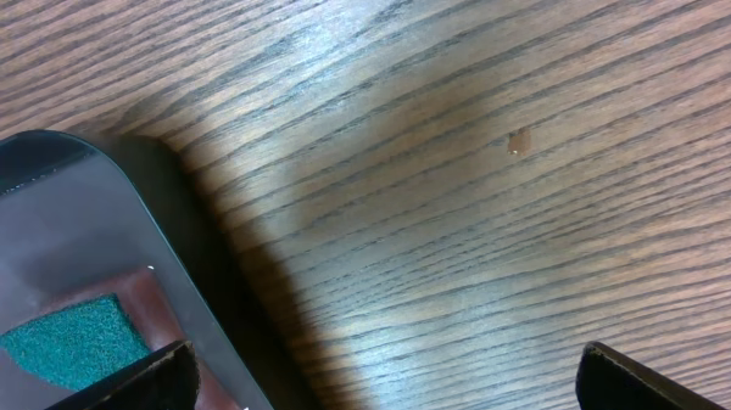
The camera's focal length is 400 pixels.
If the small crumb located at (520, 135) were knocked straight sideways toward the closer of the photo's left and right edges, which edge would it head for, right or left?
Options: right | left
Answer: right
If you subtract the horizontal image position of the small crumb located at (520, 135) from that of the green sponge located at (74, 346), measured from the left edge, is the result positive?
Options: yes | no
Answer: no
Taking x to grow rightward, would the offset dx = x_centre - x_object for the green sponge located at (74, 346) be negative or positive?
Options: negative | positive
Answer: positive
